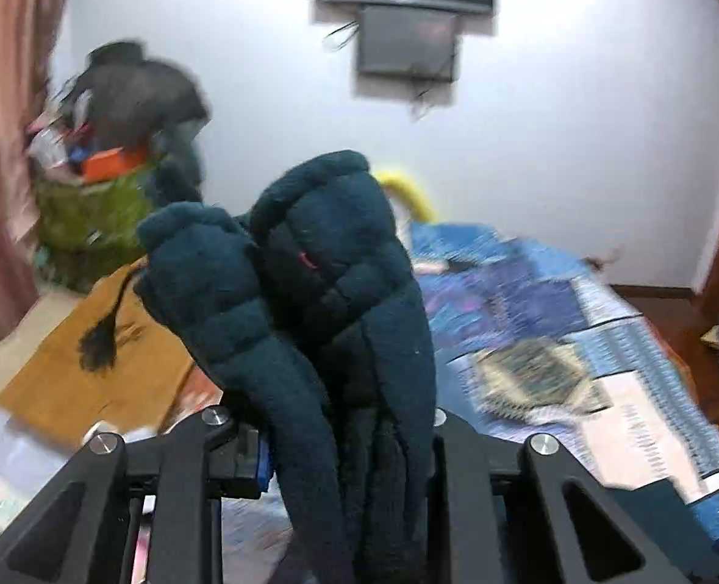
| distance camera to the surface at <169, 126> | 128.7 cm |
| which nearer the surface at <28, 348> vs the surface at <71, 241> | the surface at <28, 348> |
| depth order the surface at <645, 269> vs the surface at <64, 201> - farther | the surface at <645, 269> |
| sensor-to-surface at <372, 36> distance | 118.7 cm |
